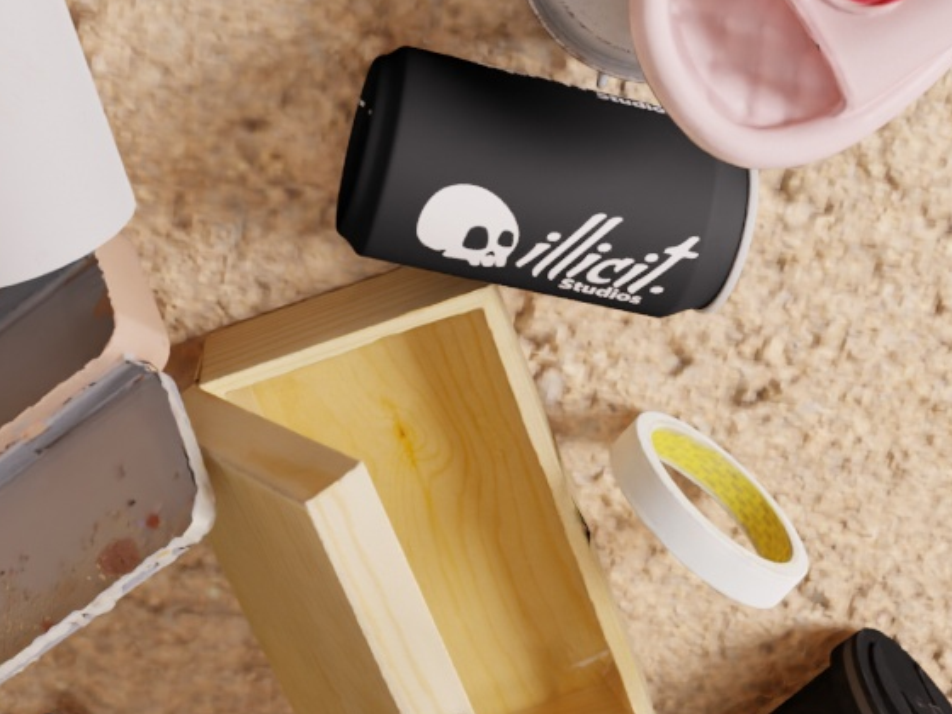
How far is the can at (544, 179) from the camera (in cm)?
59.0
